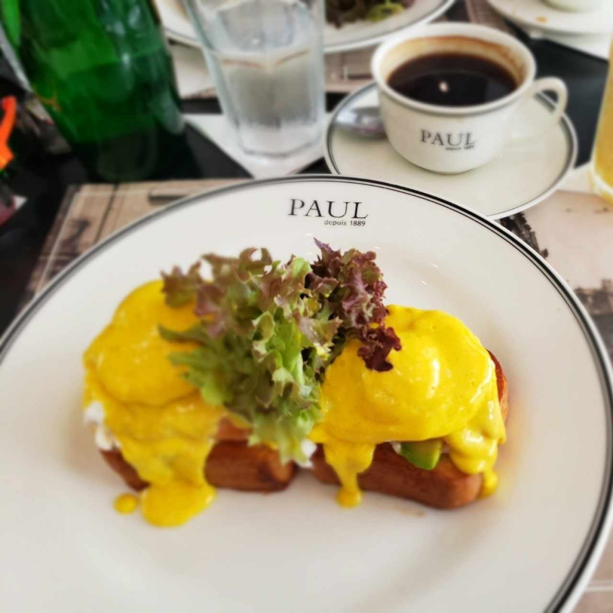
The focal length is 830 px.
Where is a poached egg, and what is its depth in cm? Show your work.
Position in the image: (413, 401)
Edges: (310, 436), (494, 373)
Span in pixels = √((494 - 310)² + (436 - 373)²) = 194 px
Real span ≈ 8.8 cm
Depth = focal length × real span / span in pixels = 830 × 8.8 / 194 = 37.6 cm
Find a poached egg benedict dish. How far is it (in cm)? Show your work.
Position in the image: (288, 387)
Edges: (85, 378), (505, 399)
Span in pixels = √((505 - 85)² + (399 - 378)²) = 421 px
Real span ≈ 19.4 cm
Depth = focal length × real span / span in pixels = 830 × 19.4 / 421 = 38.2 cm
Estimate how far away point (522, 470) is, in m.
0.378
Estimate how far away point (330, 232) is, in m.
0.411
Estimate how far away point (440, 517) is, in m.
0.404
